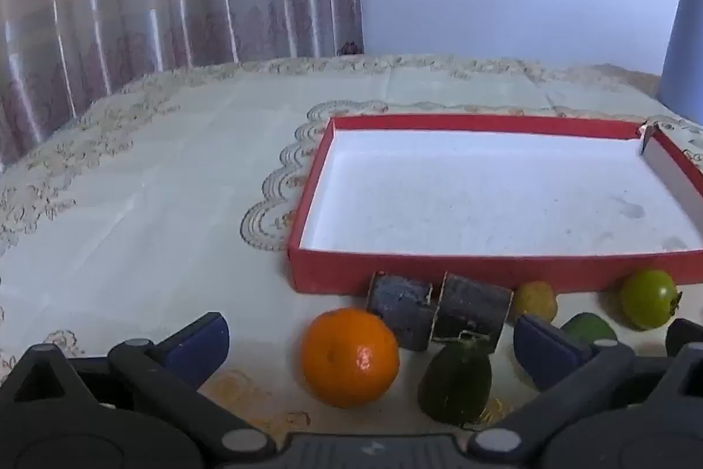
From the green tomato seen at [649, 298], how far is the dimpled big orange seen at [350, 355]? In centimetres, please. No need to be exact. Just the number.

16

the dimpled big orange seen at [350, 355] how wide
In centimetres, please. No need to be exact. Just the number.

4

If I'm looking through this camera, how far away is the green tomato seen at [649, 298]? In centimetres, please. No need to be exact. Just the number.

20

